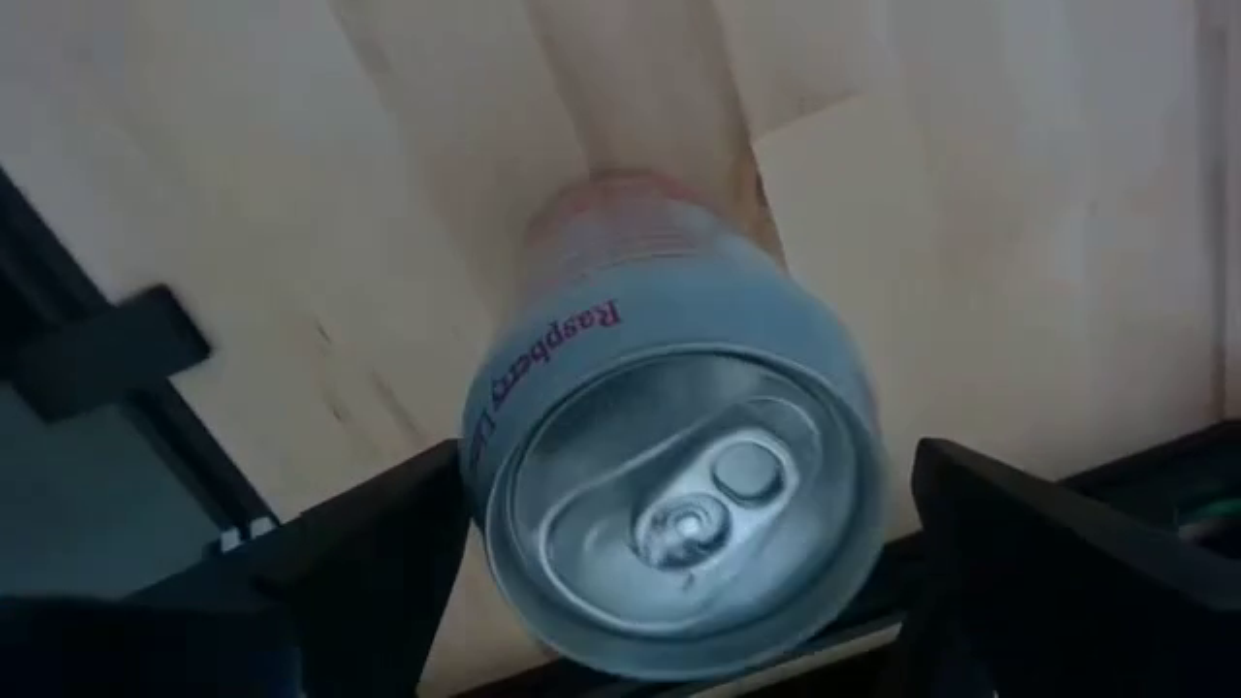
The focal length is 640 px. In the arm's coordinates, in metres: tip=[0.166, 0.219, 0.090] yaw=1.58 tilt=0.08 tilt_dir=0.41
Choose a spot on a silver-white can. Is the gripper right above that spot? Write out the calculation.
Silver-white can: at (668, 466)
Where the gripper would land: (688, 460)
Gap right in the image ≈ -0.006 m
Gap up in the image ≈ 0.013 m
Image right, in the arm's axes = (cos(yaw), sin(yaw)) = (cos(1.58), sin(1.58)) = (-0.009, 1.000)
Image up, in the arm's axes = (-sin(yaw), cos(yaw)) = (-1.000, -0.009)
Move = gap right · image right + gap up · image up = -0.006 · (-0.009, 1.000) + 0.013 · (-1.000, -0.009) = (-0.013, -0.006) m
New position = tip + move = (0.166, 0.219) + (-0.013, -0.006) = (0.153, 0.213) m
Distance to move = √((-0.013)² + (-0.006)²) = 0.014 m
Lined up (within 0.02 m)? 0.014 < 0.02, so yes
